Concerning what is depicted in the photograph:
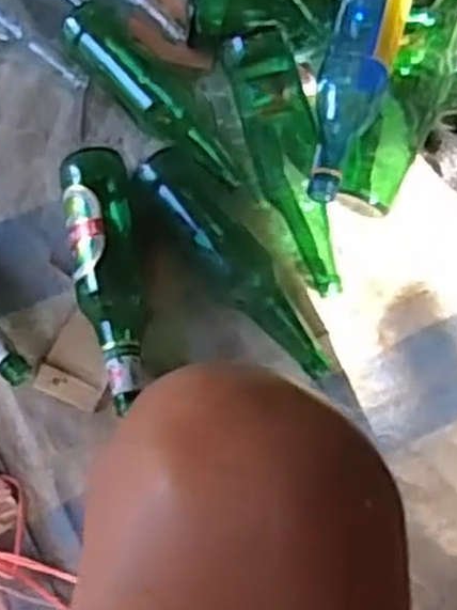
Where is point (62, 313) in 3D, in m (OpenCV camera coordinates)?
(-0.169, 0.008, 0.850)

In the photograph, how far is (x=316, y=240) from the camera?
34.82 inches

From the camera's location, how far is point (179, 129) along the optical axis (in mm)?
937

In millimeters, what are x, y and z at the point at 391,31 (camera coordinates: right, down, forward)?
(158, -273, 867)

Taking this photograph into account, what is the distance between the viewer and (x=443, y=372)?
864mm

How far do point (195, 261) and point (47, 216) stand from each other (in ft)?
0.55

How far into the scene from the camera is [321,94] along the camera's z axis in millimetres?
849

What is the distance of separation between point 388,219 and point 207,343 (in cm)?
22.5

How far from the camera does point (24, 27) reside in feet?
3.14

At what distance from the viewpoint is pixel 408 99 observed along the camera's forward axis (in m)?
0.91

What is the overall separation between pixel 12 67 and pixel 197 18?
22.1cm

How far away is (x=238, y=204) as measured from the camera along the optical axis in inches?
35.90

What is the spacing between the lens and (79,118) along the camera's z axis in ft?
3.10

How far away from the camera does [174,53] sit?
3.183ft

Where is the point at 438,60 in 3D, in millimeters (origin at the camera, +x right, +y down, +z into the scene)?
(218, -260, 932)
